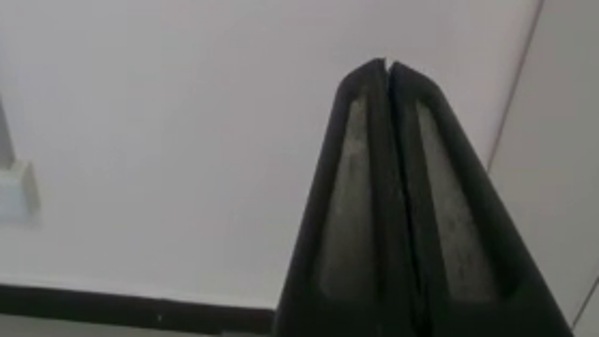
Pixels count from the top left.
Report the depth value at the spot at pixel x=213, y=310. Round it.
100 centimetres
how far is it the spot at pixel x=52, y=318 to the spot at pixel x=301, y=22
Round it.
62 centimetres
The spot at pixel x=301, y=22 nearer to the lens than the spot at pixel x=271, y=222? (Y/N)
Y
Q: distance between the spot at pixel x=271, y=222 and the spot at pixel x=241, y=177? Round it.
8 centimetres
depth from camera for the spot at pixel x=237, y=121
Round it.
77 centimetres
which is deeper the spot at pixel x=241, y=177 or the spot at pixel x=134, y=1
The spot at pixel x=241, y=177
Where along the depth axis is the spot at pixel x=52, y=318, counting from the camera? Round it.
104 centimetres
